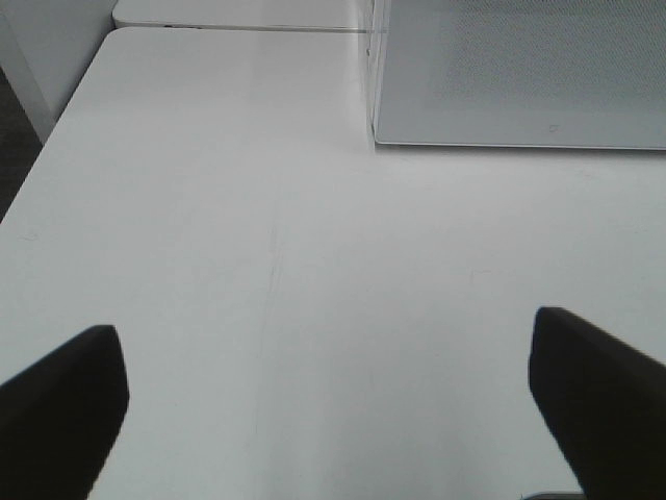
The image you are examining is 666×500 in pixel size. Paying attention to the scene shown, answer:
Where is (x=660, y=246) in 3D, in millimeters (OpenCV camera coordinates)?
(296, 17, 466)

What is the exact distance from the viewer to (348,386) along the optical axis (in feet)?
1.243

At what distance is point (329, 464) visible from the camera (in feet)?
1.130

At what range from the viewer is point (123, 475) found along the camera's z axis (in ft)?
1.111

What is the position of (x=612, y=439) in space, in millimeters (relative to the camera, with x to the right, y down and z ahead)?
(50, 38, 93)

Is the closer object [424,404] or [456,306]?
[424,404]

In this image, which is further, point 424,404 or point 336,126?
point 336,126

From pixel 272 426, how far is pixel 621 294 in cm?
30.4

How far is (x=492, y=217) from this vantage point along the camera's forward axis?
48.7 centimetres

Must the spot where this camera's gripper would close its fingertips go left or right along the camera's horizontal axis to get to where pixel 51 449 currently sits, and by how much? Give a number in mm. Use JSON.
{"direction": "left", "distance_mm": 49}

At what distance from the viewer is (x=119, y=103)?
0.593 meters

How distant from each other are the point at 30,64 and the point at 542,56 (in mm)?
501

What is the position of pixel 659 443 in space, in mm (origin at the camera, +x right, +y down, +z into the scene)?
(51, 33, 80)

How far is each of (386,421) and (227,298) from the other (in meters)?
0.160

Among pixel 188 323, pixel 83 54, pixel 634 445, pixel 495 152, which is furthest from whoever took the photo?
pixel 83 54

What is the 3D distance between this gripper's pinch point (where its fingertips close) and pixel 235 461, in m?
0.264

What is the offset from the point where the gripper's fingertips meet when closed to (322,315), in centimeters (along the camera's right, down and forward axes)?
(-0.7, 4.0, 29.6)

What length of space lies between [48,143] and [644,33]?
580 mm

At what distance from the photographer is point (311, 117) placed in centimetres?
58.3

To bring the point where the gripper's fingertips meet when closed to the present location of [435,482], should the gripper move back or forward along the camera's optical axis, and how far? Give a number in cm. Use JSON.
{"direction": "forward", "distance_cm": 21.7}

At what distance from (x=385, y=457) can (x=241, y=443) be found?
98 millimetres

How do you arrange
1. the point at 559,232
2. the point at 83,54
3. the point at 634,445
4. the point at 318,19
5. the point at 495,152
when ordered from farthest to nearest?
the point at 318,19
the point at 83,54
the point at 495,152
the point at 559,232
the point at 634,445

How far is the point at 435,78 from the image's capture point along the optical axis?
47.1 centimetres

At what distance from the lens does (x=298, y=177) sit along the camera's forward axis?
52.0 centimetres

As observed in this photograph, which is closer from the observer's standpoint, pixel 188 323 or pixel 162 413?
pixel 162 413

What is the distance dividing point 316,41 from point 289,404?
49.0cm

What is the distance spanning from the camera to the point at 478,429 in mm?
361
